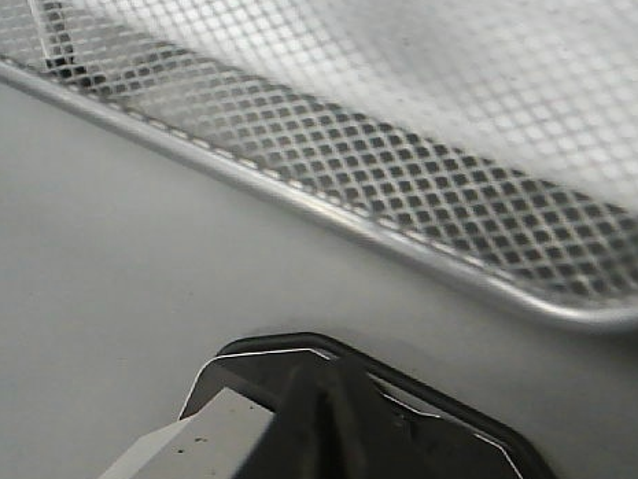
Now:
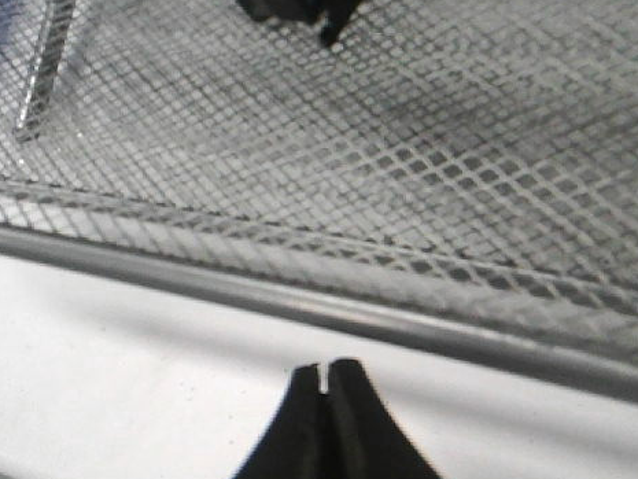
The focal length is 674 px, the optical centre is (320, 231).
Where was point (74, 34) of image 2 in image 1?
out of view
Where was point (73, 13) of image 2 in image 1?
out of view
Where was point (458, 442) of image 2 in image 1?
out of view
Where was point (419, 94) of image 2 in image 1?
out of view
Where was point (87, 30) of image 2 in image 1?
out of view
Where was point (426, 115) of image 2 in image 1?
out of view
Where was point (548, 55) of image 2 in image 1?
out of view
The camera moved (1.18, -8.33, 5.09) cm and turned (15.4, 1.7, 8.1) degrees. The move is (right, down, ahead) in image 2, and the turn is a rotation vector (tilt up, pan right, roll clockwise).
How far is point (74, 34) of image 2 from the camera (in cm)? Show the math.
In image 1: out of view, so can't triangulate
Depth: about 27.0 cm
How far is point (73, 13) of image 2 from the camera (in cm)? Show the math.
In image 1: out of view, so can't triangulate
Depth: about 27.0 cm
